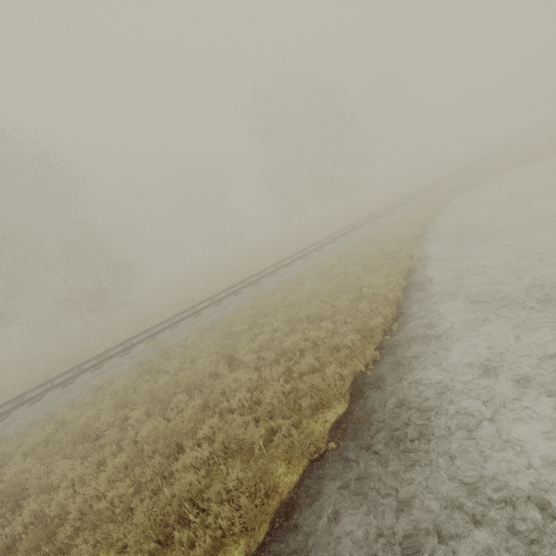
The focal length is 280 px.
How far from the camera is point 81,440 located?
26.2ft

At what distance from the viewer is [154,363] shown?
1114cm

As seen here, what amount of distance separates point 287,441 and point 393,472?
6.00ft

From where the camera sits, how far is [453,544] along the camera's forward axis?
3373 millimetres

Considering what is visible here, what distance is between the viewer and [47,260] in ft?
76.8

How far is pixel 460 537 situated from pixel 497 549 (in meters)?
0.36

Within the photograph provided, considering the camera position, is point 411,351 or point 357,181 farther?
point 357,181

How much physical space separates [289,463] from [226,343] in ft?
18.3

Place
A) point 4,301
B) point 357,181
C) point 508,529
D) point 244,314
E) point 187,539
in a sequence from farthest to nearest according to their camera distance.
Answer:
point 357,181, point 4,301, point 244,314, point 187,539, point 508,529

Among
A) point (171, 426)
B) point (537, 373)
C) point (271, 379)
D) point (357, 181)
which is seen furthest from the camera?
point (357, 181)

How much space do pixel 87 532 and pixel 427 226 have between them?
18.1 metres

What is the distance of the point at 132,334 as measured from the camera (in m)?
17.5

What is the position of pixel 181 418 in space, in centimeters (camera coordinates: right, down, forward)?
(-256, 371, 736)

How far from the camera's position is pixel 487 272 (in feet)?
29.6

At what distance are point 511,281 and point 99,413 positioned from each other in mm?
13476

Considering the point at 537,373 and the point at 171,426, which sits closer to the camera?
the point at 537,373

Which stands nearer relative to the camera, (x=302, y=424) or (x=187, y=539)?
(x=187, y=539)

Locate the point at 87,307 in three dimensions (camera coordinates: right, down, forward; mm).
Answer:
(-15230, 2324, 22203)

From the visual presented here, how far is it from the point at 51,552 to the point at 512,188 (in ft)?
81.5

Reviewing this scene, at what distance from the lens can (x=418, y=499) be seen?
12.9ft

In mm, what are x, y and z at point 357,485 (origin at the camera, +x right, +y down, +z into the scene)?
(1241, 3235, 4340)
